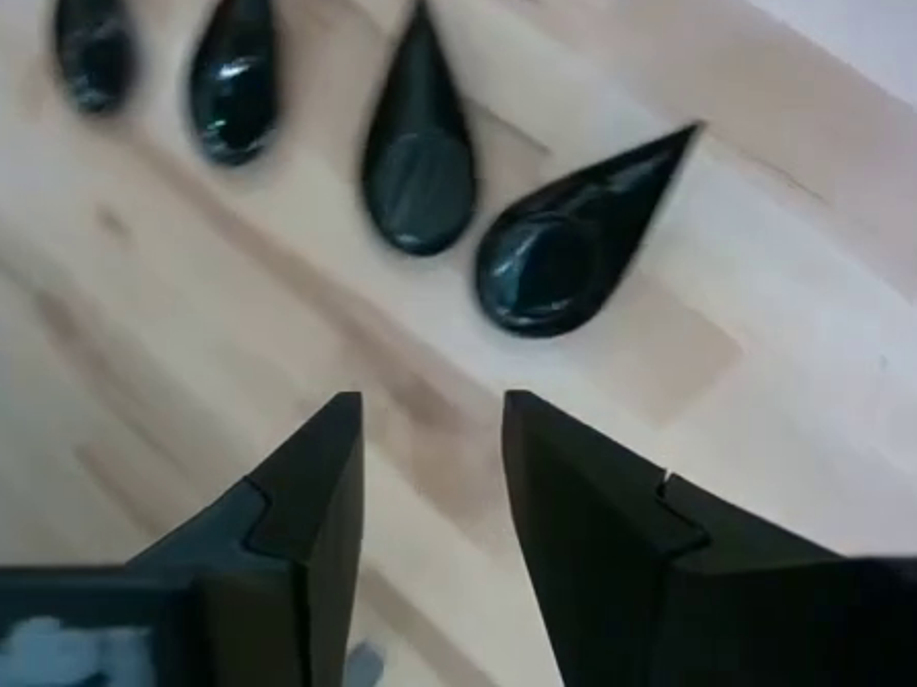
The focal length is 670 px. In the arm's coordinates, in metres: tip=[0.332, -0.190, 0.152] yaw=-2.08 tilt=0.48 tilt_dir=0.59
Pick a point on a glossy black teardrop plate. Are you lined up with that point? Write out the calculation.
Glossy black teardrop plate: at (563, 238)
Where the gripper would land: (583, 312)
Gap right in the image: about -0.009 m
Gap up in the image: about 0.026 m
Image right, in the arm's axes = (cos(yaw), sin(yaw)) = (cos(-2.08), sin(-2.08)) = (-0.487, -0.873)
Image up, in the arm's axes = (-sin(yaw), cos(yaw)) = (0.873, -0.487)
Move = gap right * image right + gap up * image up = -0.009 * (-0.487, -0.873) + 0.026 * (0.873, -0.487) = (0.027, -0.005) m
Goal = tip + move = (0.332, -0.190) + (0.027, -0.005) = (0.359, -0.195) m
Length of the move = sqrt(0.027^2 + (-0.005)^2) = 0.027 m
Lined up (within 0.02 m)? 0.027 >= 0.02, so no
